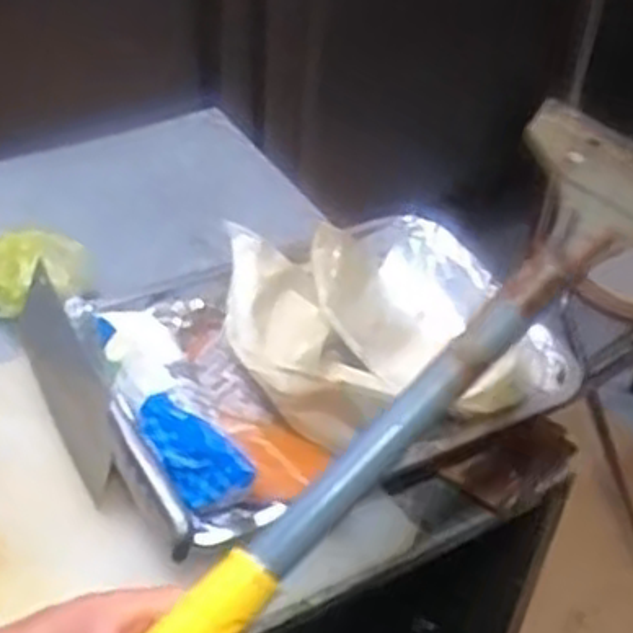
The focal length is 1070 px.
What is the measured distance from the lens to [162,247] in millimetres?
989

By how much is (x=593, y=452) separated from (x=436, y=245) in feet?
2.614

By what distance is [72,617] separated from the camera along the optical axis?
1.352ft

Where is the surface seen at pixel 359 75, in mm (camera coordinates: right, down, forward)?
(64, -351, 1582)

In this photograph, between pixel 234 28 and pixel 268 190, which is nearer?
pixel 268 190

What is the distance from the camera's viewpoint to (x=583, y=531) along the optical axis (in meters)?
1.629

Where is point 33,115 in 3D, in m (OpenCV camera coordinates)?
(-0.361, -0.257, 1.418)

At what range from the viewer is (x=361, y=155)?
152.6 centimetres

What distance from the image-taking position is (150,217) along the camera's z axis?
3.390 ft

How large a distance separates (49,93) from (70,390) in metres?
0.721

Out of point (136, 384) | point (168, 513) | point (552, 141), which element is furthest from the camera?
point (136, 384)

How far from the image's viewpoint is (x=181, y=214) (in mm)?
1027

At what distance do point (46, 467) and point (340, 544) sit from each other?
223 millimetres

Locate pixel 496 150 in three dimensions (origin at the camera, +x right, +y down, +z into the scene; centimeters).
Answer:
(25.9, -23.7, 153.0)

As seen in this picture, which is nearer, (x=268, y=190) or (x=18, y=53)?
(x=268, y=190)

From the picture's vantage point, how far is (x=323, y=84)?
1.563 meters

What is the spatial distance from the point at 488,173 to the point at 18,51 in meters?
0.644

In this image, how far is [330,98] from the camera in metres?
1.555

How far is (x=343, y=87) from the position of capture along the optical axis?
1565 mm

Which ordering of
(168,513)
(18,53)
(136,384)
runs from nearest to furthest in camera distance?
(168,513) < (136,384) < (18,53)

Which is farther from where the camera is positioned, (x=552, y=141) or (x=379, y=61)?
(x=379, y=61)

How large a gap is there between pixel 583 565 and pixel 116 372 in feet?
3.515

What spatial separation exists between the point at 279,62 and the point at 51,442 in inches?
35.71
